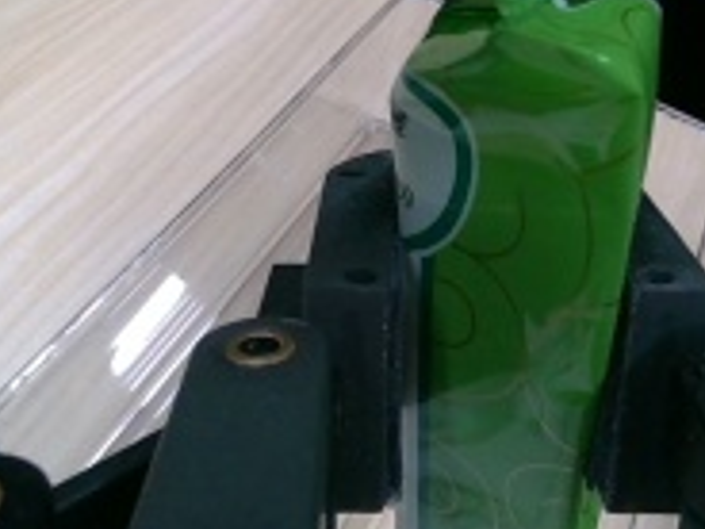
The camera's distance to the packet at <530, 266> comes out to 8 centimeters.
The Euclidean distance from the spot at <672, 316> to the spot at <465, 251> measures 2 centimeters.
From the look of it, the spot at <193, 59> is 42 centimeters from the camera.
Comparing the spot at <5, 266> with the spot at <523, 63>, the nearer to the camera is the spot at <523, 63>.
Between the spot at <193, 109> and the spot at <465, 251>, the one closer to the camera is the spot at <465, 251>.
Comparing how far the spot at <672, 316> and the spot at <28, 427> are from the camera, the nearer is the spot at <672, 316>.
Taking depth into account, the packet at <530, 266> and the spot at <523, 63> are 2 centimeters apart.
